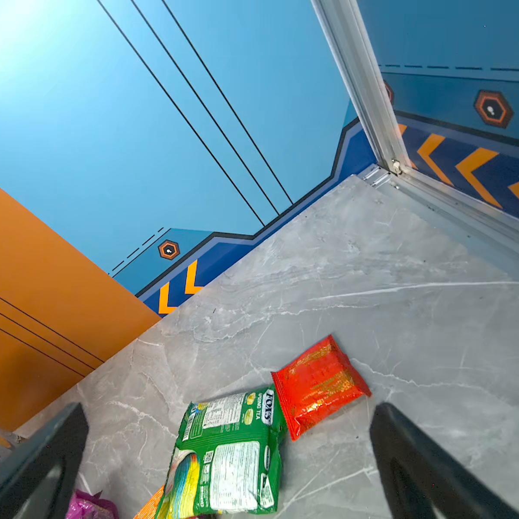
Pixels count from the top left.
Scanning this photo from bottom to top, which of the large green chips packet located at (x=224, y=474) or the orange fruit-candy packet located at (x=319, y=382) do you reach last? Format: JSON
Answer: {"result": "the orange fruit-candy packet"}
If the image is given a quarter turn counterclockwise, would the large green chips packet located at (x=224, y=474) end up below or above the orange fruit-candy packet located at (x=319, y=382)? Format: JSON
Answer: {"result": "below"}
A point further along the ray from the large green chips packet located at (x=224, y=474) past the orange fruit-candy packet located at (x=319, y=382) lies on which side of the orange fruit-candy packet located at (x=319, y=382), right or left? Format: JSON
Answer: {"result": "right"}
